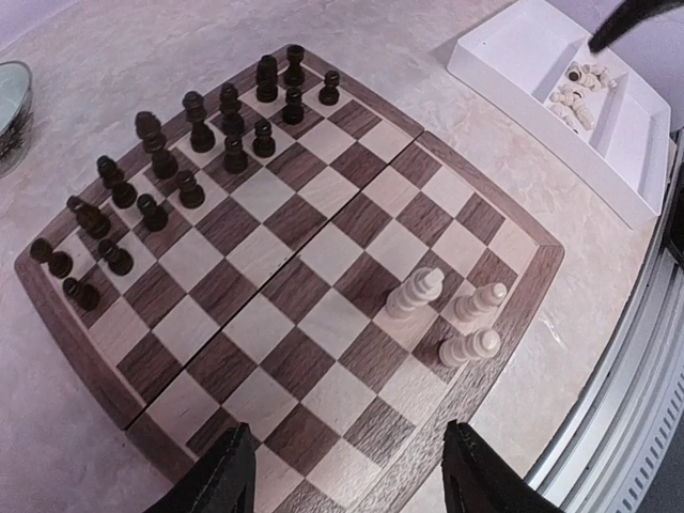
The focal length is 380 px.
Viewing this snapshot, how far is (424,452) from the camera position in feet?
0.626

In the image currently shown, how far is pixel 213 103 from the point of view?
0.847ft

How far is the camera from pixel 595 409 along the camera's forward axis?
23.5cm

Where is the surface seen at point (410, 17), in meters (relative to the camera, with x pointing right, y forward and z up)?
(0.078, 0.375, 0.279)

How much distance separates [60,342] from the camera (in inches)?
7.08

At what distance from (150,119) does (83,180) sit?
0.378 feet

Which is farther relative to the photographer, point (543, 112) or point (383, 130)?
point (543, 112)

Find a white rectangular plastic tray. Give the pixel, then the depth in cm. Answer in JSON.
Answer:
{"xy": [524, 53], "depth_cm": 38.2}

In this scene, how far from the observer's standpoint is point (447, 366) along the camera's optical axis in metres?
0.211

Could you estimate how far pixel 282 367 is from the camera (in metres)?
0.197

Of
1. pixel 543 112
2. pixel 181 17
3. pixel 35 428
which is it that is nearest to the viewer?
pixel 35 428

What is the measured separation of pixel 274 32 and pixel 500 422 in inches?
15.64

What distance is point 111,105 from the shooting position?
27.5cm

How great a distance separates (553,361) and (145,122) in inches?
12.44

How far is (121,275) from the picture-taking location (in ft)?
0.657

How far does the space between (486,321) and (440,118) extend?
0.617 feet

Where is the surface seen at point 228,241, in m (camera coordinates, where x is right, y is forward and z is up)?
(-0.069, 0.219, 0.010)

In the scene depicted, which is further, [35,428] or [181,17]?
[181,17]
